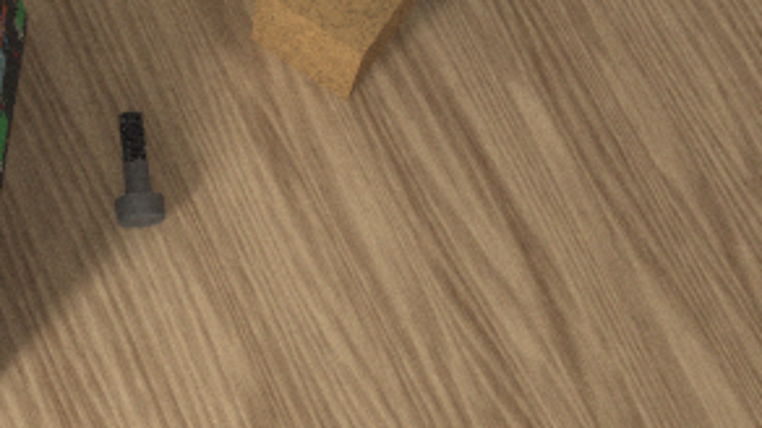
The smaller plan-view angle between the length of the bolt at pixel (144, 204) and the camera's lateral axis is 81 degrees.
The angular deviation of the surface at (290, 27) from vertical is 1 degree.
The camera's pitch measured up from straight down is 16 degrees.
